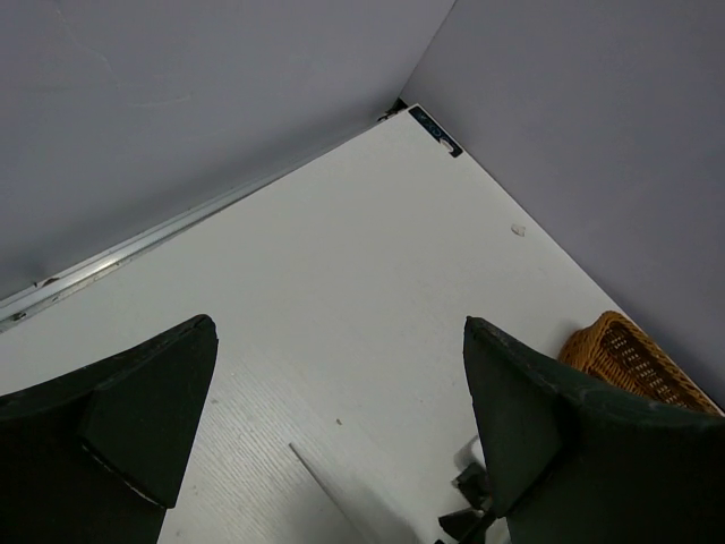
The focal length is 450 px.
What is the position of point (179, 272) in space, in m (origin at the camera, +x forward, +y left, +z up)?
(0.444, 0.174, 0.004)

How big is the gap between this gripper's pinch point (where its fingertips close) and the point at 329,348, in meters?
0.327

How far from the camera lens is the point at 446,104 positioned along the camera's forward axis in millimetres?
725

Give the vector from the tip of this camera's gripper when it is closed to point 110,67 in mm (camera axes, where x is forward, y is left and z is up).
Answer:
(156, 164, 162)

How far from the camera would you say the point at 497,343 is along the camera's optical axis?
0.376 feet

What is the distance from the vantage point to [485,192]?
714mm

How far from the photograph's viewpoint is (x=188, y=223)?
1.607 feet

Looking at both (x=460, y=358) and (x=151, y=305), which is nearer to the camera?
(x=151, y=305)

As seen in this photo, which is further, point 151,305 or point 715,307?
point 715,307

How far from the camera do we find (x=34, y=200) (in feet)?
1.136

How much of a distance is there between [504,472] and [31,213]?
399 millimetres

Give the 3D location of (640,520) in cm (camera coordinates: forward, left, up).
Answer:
(6.1, -4.0, -3.4)

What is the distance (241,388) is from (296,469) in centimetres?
8.9

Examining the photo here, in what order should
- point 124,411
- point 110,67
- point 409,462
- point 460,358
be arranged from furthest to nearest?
point 460,358 → point 409,462 → point 110,67 → point 124,411

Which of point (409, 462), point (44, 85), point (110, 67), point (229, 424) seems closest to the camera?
point (44, 85)

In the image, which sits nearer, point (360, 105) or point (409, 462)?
point (409, 462)

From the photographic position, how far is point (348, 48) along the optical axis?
516mm

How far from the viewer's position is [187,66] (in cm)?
35.5

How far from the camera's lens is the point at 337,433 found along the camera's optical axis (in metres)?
0.431

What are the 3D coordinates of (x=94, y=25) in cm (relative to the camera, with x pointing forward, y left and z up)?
(27.4, 16.1, 15.6)

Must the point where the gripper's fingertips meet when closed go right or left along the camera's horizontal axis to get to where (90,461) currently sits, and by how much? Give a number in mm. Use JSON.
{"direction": "left", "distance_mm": 42}

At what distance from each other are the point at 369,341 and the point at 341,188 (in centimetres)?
21.3

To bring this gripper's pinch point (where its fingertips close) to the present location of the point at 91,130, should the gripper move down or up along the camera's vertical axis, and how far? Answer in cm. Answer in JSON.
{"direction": "up", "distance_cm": 12.7}

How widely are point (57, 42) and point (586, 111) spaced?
612 mm

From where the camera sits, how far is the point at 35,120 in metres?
0.294

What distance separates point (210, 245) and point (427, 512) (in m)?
0.348

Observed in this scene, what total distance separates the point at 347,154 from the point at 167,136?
27.7 cm
